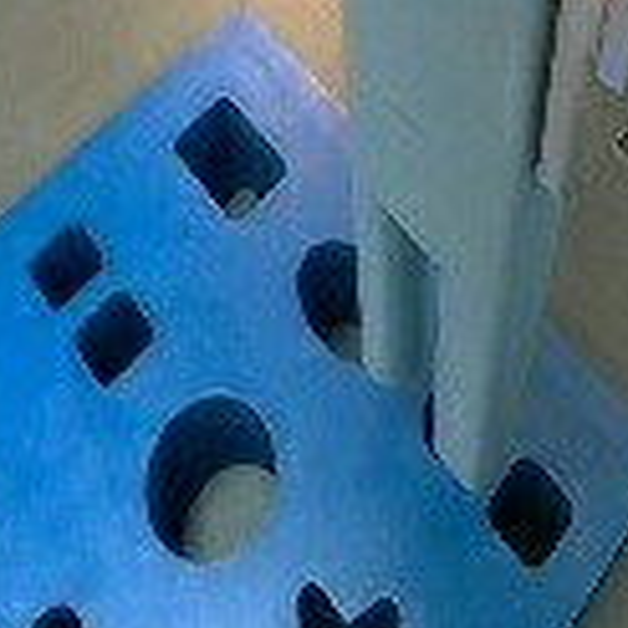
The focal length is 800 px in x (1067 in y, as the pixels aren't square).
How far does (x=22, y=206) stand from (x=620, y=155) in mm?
261

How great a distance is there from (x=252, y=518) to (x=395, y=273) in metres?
0.136

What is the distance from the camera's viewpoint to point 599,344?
328 mm

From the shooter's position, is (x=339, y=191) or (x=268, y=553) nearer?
(x=268, y=553)

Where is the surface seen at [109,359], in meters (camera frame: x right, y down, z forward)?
(-0.078, 0.012, 0.321)

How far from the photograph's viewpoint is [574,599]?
0.810ft

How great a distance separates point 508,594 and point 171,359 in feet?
0.426

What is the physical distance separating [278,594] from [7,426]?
0.105 meters

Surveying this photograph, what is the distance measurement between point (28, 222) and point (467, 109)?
0.760 ft

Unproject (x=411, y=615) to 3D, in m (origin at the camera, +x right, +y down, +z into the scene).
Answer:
(0.030, 0.069, 0.251)

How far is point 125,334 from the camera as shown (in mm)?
320

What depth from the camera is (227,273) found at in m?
0.304

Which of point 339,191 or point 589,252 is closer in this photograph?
point 339,191

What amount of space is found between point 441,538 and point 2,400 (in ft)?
0.511

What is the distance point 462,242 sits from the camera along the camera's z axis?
6.23 inches

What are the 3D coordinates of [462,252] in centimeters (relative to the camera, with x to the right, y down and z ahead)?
(3.0, -0.9, 16.0)

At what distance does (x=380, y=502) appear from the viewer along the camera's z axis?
26.5cm

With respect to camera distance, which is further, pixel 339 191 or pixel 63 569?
pixel 339 191

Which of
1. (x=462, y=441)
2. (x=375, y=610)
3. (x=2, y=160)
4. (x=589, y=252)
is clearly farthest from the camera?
(x=2, y=160)

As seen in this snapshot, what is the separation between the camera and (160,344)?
0.296m

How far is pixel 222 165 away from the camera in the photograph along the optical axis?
35.9 centimetres

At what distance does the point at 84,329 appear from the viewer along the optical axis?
0.304m

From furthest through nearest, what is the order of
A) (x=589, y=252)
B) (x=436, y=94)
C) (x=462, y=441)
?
(x=589, y=252), (x=462, y=441), (x=436, y=94)
